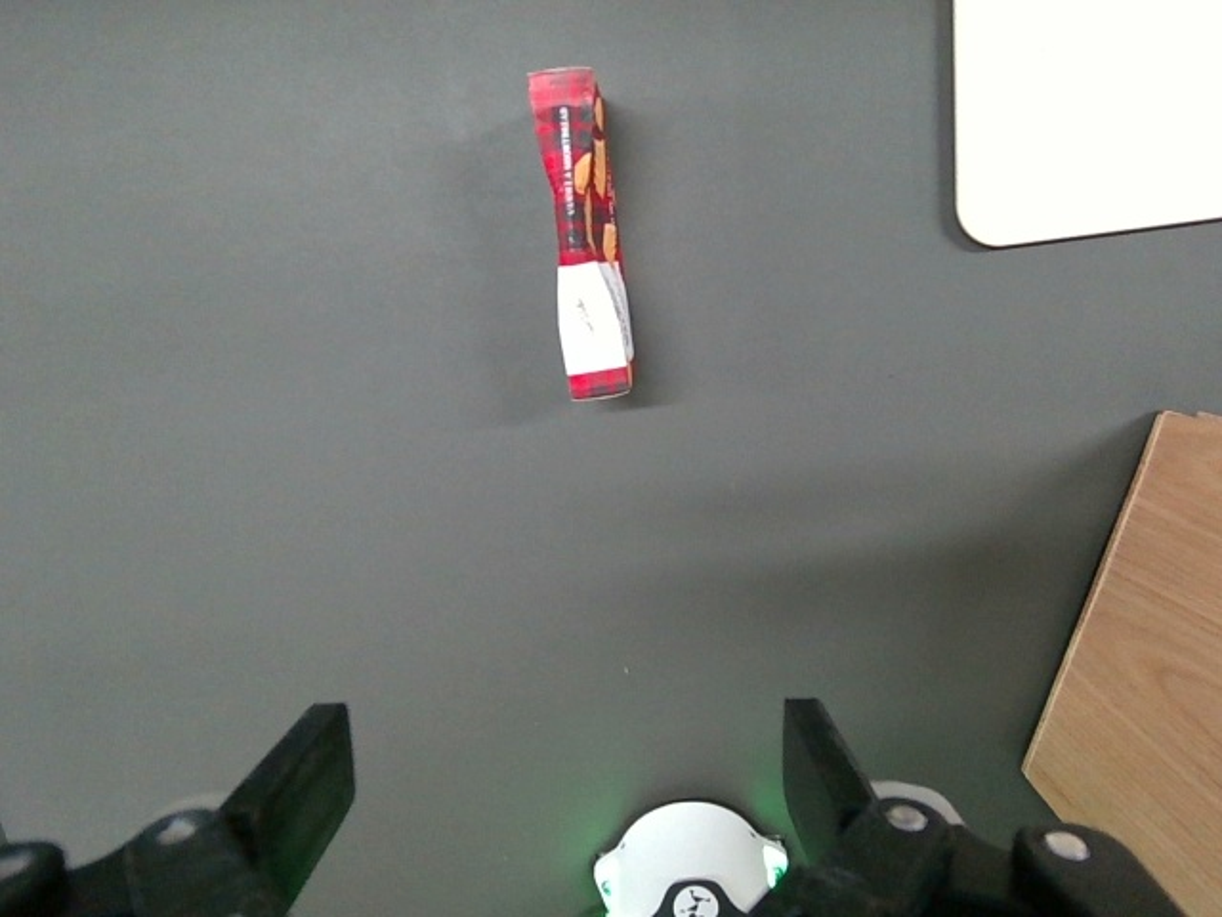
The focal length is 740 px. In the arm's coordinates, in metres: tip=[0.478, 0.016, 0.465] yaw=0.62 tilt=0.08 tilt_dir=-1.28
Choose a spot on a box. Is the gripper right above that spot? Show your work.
Box: pixel (587, 234)
Spot straight below the gripper: (612, 398)
Error right in the picture ~ -0.013 m
Error up in the picture ~ 0.123 m
Picture right, in the arm's axes = (cos(yaw), sin(yaw)) = (cos(0.62), sin(0.62)) = (0.814, 0.581)
Picture up, in the arm's axes = (-sin(yaw), cos(yaw)) = (-0.581, 0.814)
Move = error right * picture right + error up * picture up = -0.013 * (0.814, 0.581) + 0.123 * (-0.581, 0.814) = (-0.082, 0.093) m
Goal = tip + move = (0.478, 0.016) + (-0.082, 0.093) = (0.396, 0.109) m
Distance to move = sqrt((-0.082)**2 + 0.093**2) = 0.124 m
Lined up (within 0.02 m)? 0.124 >= 0.02, so no
